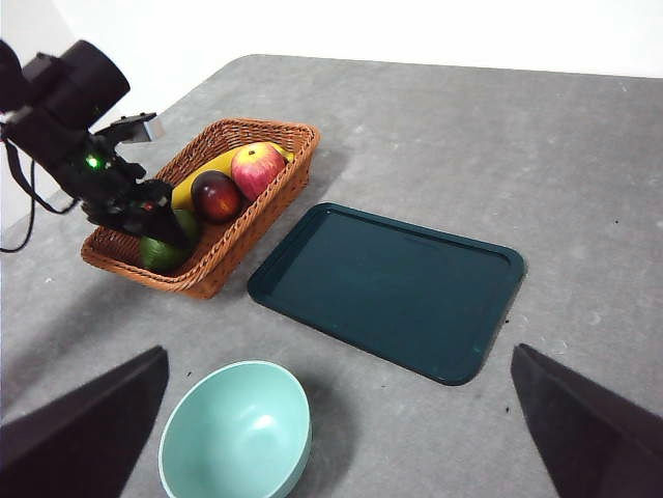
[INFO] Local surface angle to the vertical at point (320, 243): 90 deg
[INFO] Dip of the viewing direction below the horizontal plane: 44 deg
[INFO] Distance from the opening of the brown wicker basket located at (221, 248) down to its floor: 2 inches
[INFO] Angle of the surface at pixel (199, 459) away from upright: 33 deg
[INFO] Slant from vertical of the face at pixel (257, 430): 74 deg
